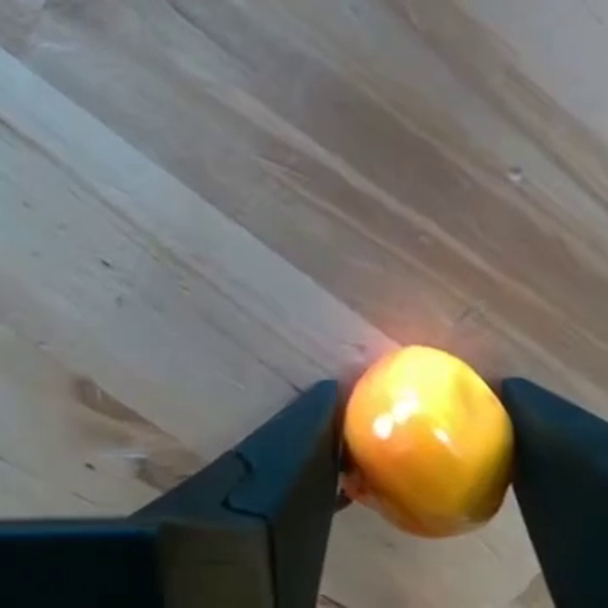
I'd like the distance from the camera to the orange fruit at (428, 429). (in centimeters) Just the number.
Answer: 8.8
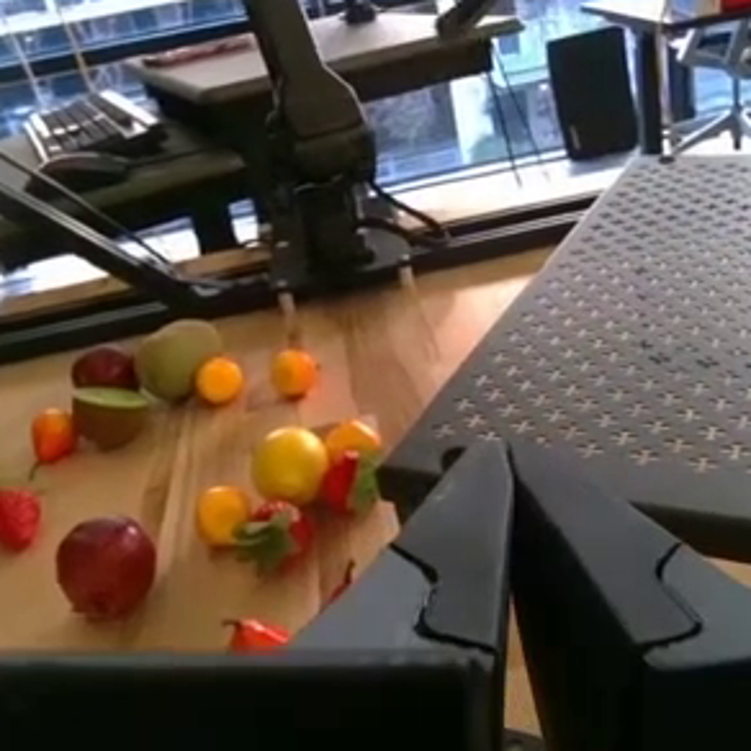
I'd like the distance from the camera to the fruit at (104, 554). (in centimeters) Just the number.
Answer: 39.9
